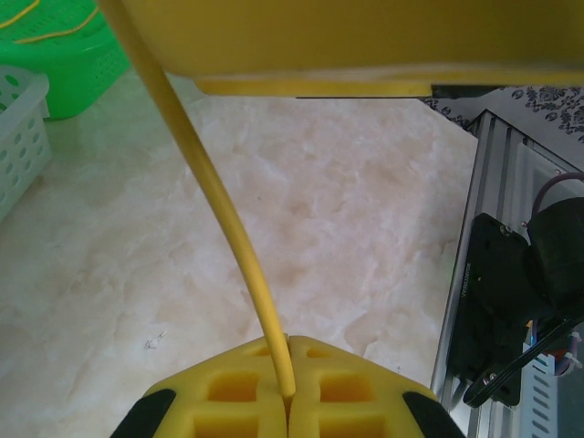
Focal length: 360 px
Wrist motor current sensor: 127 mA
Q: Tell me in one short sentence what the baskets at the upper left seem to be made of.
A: The baskets seem to be made of plastic.
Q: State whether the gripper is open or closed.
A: Closed, on a cable
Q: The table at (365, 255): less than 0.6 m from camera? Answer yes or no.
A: Yes
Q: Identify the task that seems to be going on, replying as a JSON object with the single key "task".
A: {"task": "handling a yellow cable with the gripper"}
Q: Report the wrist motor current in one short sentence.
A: The wrist motor current is 127 mA.
